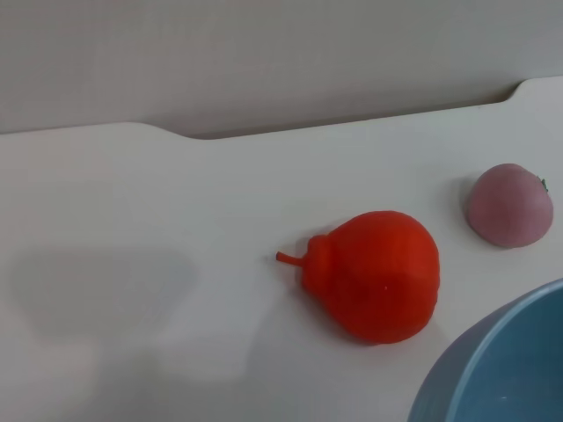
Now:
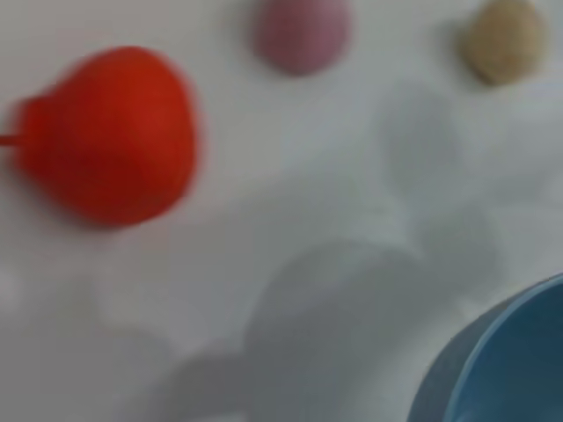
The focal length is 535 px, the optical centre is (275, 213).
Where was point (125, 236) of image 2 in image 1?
[360, 350]
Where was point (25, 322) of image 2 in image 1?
[288, 402]
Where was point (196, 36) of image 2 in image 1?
[419, 204]
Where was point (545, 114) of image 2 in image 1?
out of view
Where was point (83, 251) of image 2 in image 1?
[330, 356]
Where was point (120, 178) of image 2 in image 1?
[381, 307]
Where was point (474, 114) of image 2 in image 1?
out of view
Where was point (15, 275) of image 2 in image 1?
[284, 364]
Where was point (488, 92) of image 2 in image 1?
out of view
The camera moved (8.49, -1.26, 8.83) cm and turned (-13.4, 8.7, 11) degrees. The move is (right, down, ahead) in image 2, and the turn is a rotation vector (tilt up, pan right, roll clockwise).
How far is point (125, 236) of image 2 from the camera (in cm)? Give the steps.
Match in image 1: (360, 350)
Lens distortion: small
Corrected for the turn = (360, 350) rotated by (13.4, -8.7, -11) degrees = (289, 211)
Shift in x = 289 - 125 = 164 px
Pixels from centre = 289 - 275 = 14 px
Depth = (focal length * move right - pixels from centre * move ahead) / shift = (535 * 8.49 - 14 * 8.83) / 164 = (4542.15 - 123.62) / 164 = 4418.53 / 164 = 26.9 cm
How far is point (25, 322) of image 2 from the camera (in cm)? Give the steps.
Match in image 1: (288, 402)
Lens distortion: small
Corrected for the turn = (288, 402) rotated by (13.4, -8.7, -11) degrees = (231, 273)
Shift in x = 231 - 25 = 206 px
Pixels from centre = 231 - 275 = -44 px
Depth = (focal length * move right - pixels from centre * move ahead) / shift = (535 * 8.49 - (-44) * 8.83) / 206 = (4542.15 - (-388.52)) / 206 = 4930.67 / 206 = 23.9 cm
